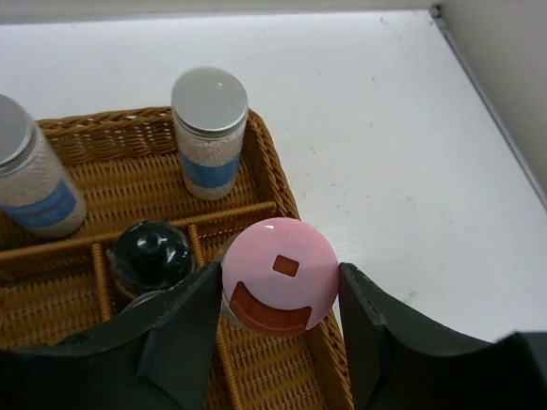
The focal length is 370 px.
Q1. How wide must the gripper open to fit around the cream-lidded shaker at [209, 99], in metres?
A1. 0.053 metres

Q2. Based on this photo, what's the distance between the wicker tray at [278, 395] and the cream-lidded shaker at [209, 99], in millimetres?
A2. 277 millimetres

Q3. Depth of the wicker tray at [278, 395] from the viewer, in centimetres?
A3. 35.7 centimetres

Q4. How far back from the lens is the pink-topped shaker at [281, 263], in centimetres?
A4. 14.0 centimetres

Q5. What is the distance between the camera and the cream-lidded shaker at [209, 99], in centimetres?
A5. 28.0 centimetres

